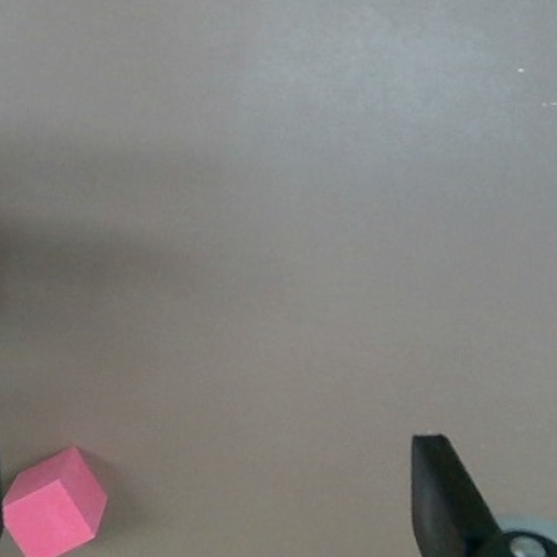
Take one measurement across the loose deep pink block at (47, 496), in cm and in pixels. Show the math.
Real span ≈ 7.7 cm
Edge pixels: (32, 467), (75, 547)
Apparent span = sqrt((75 - 32)^2 + (547 - 467)^2) = 91 px
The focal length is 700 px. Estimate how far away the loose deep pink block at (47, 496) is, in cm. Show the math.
Distance from the camera = focal length * real span / apparent span = 700 * 7.7 / 91 = 59.2 cm
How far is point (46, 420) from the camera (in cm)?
62.2
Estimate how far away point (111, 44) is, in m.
0.578
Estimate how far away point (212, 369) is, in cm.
61.6
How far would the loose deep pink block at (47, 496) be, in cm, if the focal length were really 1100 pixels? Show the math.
Distance from the camera = focal length * real span / apparent span = 1100 * 7.7 / 91 = 93.1 cm
